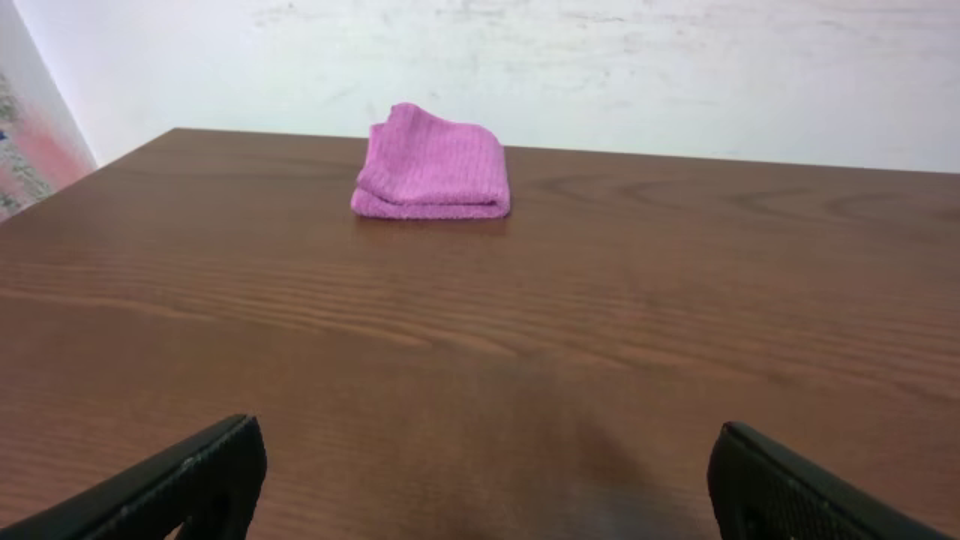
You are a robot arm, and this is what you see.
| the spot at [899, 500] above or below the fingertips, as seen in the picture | below |
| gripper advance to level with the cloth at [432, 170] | 41.8 cm |
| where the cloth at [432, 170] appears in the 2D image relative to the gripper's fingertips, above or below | above |
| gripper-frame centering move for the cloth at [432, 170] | left: 5.2 cm / down: 5.4 cm |
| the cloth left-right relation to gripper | left |
